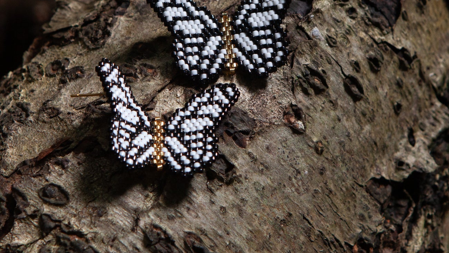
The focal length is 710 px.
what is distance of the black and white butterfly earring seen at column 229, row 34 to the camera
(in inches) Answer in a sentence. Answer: It's 6.6 in away.
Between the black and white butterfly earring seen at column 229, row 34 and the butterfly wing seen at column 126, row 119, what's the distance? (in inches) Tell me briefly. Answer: About 1.3 in apart.
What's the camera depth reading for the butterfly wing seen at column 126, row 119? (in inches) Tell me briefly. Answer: Close to 5.9 in.
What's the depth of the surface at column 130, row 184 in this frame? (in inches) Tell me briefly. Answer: Approximately 5.9 in.
